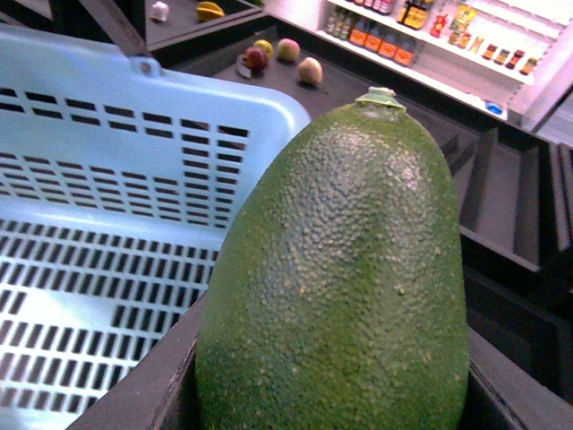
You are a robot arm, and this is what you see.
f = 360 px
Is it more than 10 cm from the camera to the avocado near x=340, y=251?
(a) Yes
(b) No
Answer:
(b) No
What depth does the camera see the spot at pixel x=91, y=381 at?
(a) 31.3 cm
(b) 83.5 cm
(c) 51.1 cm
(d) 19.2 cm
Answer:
(a) 31.3 cm
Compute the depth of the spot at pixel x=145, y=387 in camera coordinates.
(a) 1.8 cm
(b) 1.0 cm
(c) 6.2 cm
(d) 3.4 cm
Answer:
(c) 6.2 cm
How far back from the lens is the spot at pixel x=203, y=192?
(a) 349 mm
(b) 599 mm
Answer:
(a) 349 mm
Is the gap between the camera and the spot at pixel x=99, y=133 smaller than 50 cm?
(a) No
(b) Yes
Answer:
(b) Yes
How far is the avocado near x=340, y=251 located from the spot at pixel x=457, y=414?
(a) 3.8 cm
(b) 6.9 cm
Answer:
(a) 3.8 cm
